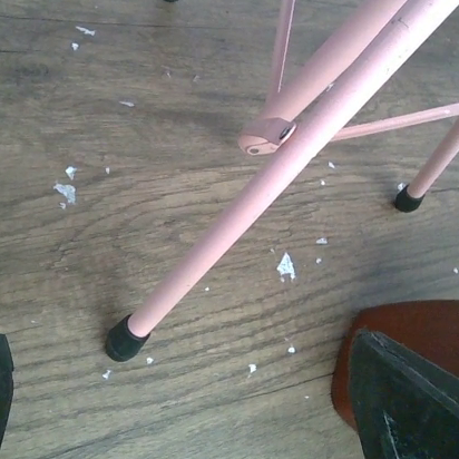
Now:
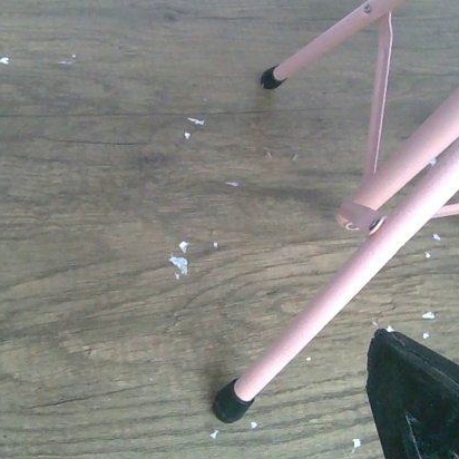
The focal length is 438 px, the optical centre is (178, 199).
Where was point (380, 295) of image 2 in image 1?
[278, 222]
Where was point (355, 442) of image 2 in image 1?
[251, 367]
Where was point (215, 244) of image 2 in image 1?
[107, 170]
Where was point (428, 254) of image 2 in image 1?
[323, 182]
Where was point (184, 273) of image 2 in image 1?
[71, 202]
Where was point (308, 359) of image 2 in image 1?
[206, 289]
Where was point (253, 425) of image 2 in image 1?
[149, 360]
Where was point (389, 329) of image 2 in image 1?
[285, 255]
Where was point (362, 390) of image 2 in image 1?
[259, 317]
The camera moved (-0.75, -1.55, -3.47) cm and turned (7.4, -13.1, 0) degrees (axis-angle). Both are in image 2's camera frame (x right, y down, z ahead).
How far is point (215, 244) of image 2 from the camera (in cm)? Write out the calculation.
In image 1: (107, 170)
Lens distortion: small
Corrected for the turn = (107, 170) rotated by (-7.4, 13.1, 0) degrees = (208, 227)
Shift in y = 227 - 244 = -17 px
Pixels from centre = 227 - 199 = 28 px
Depth = (focal length · move down - pixels from centre · move ahead) / shift = (438 · (-1.55) - 28 · (-3.47)) / (-17) = (-678.9 - (-97.16)) / (-17) = -581.74 / (-17) = 34.2 cm
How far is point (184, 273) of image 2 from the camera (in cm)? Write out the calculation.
In image 1: (71, 202)
Lens distortion: small
Corrected for the turn = (71, 202) rotated by (-7.4, 13.1, 0) degrees = (173, 258)
Shift in y = 258 - 273 = -15 px
Pixels from centre = 258 - 199 = 59 px
Depth = (focal length · move down - pixels from centre · move ahead) / shift = (438 · (-1.55) - 59 · (-3.47)) / (-15) = (-678.9 - (-204.73)) / (-15) = -474.17 / (-15) = 31.6 cm
